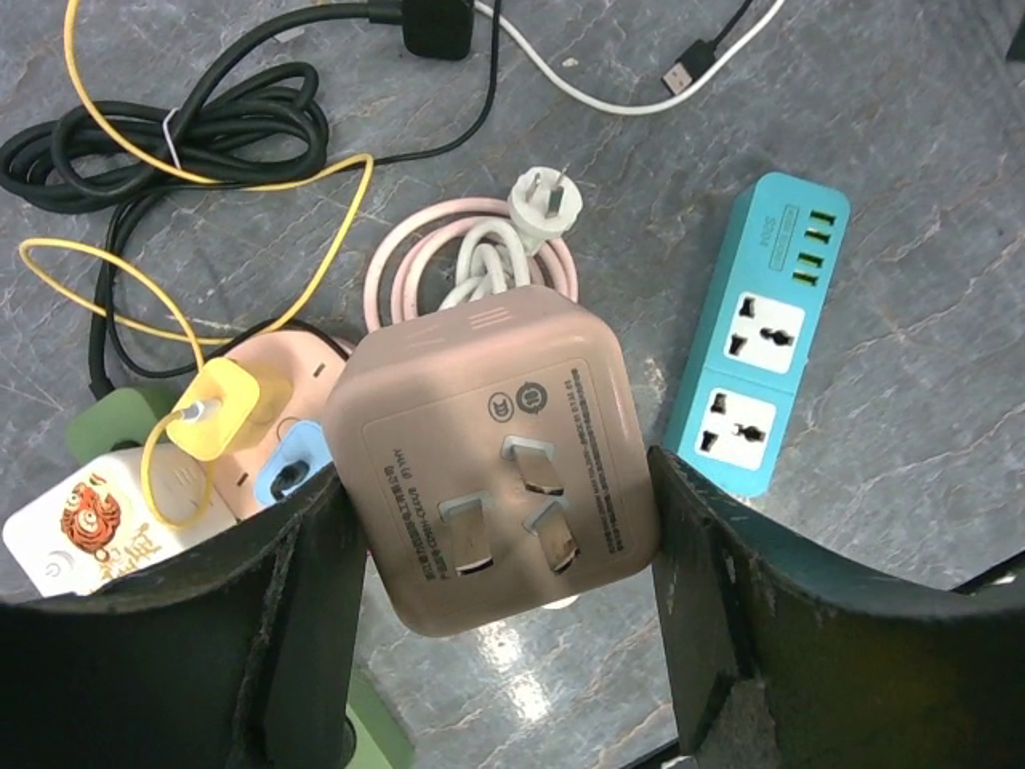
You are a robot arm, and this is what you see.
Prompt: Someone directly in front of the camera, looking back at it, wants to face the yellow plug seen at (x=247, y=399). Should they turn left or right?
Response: Right

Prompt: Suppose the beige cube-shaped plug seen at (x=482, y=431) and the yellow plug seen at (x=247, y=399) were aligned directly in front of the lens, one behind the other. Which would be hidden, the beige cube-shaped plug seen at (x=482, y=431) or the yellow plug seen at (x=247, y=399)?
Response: The yellow plug

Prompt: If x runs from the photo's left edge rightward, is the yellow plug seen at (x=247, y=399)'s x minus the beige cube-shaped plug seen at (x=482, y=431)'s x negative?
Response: Yes

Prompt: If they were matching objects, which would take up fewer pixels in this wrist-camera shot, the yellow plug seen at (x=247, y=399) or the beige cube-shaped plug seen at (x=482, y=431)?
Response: The yellow plug

